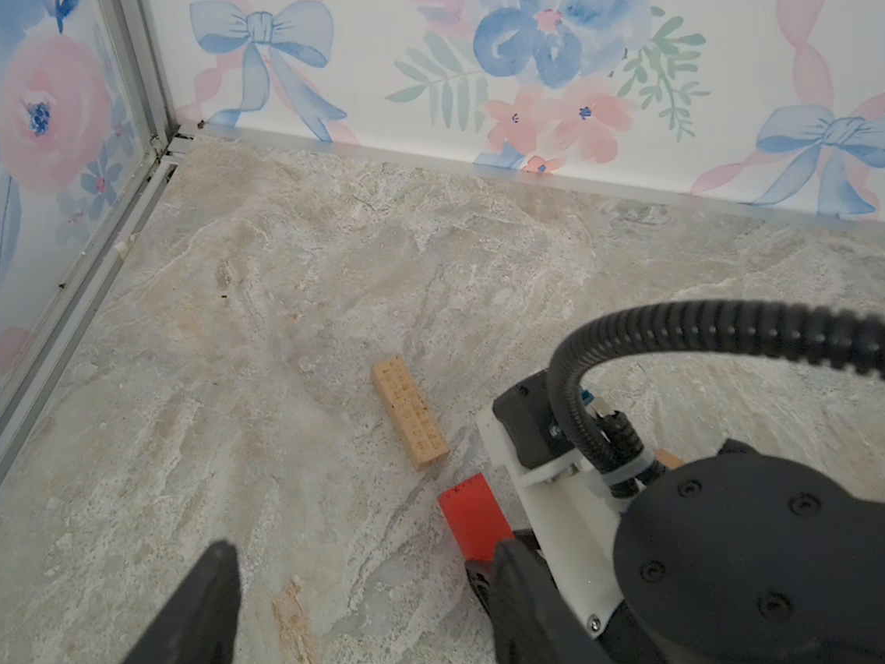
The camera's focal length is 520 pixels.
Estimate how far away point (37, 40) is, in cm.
40.3
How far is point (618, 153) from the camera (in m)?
0.543
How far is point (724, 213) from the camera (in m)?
0.522
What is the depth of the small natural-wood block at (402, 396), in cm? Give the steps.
True span ≈ 7.3 cm
Opposite edges: (385, 360), (433, 462)
Apparent span = √((433 − 385)² + (462 − 360)²) = 113 px
Distance = focal length × true span / apparent span = 520 × 7.3 / 113 = 33.6 cm
